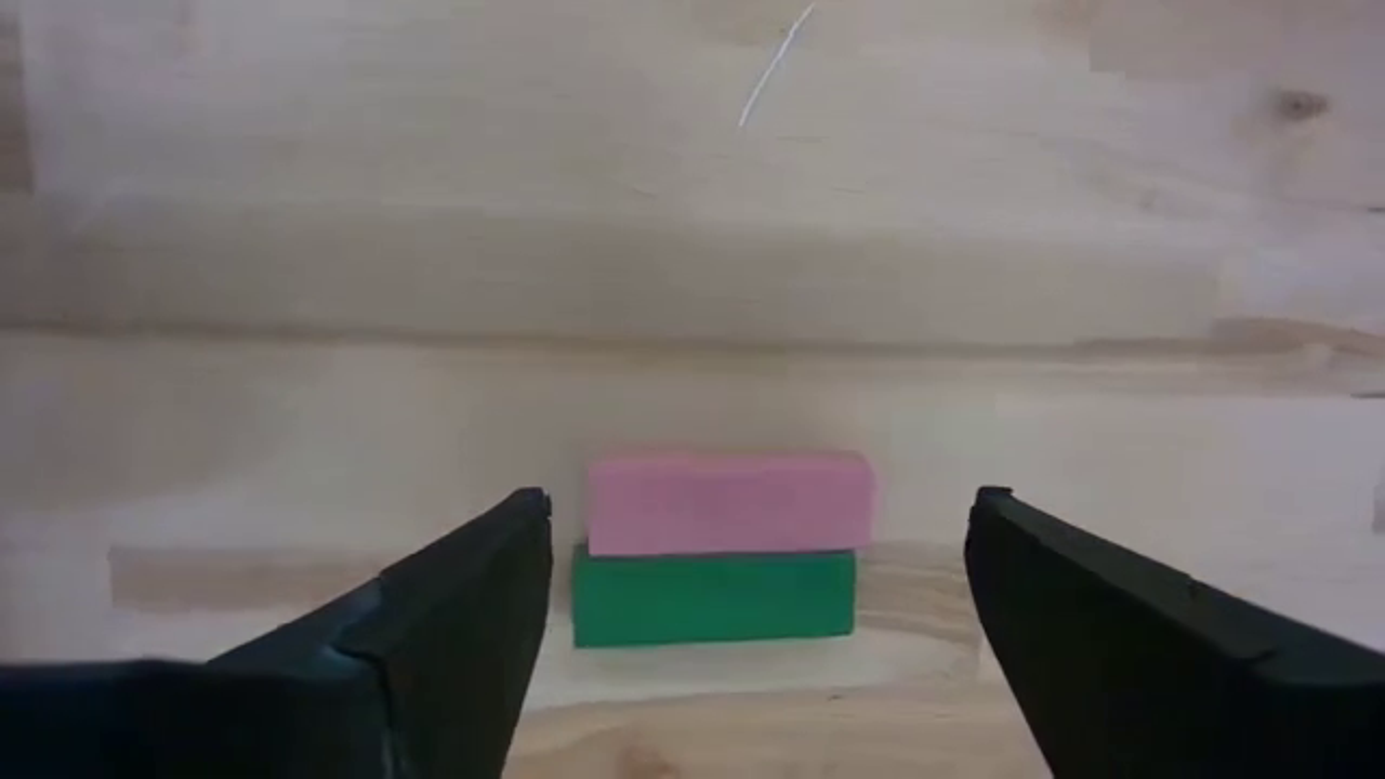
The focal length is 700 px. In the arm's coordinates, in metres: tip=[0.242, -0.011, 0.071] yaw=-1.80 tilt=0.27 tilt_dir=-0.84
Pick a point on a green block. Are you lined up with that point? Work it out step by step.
Green block: pixel (710, 600)
Going straight down, the gripper lands at: (690, 428)
Gap right in the picture ≈ 0.003 m
Gap up in the picture ≈ -0.042 m
Picture right, in the arm's axes = (cos(yaw), sin(yaw)) = (cos(-1.80), sin(-1.80)) = (-0.227, -0.974)
Picture up, in the arm's axes = (-sin(yaw), cos(yaw)) = (0.974, -0.227)
Move = gap right × picture right + gap up × picture up = 0.003 × (-0.227, -0.974) + (-0.042) × (0.974, -0.227) = (-0.042, 0.007) m
Target = tip + move = (0.242, -0.011) + (-0.042, 0.007) = (0.200, -0.004) m
Distance to move = √((-0.042)² + 0.007²) = 0.043 m
Lined up (within 0.02 m)? 0.043 ≥ 0.02, so no
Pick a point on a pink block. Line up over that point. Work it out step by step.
Pink block: pixel (728, 503)
Going straight down, the gripper lands at: (690, 428)
Gap right in the picture ≈ 0.010 m
Gap up in the picture ≈ -0.019 m
Picture right, in the arm's axes = (cos(yaw), sin(yaw)) = (cos(-1.80), sin(-1.80)) = (-0.227, -0.974)
Picture up, in the arm's axes = (-sin(yaw), cos(yaw)) = (0.974, -0.227)
Move = gap right × picture right + gap up × picture up = 0.010 × (-0.227, -0.974) + (-0.019) × (0.974, -0.227) = (-0.021, -0.005) m
Target = tip + move = (0.242, -0.011) + (-0.021, -0.005) = (0.221, -0.016) m
Distance to move = √((-0.021)² + (-0.005)²) = 0.022 m
Lined up before the move (within 0.02 m)? 0.022 ≥ 0.02, so no
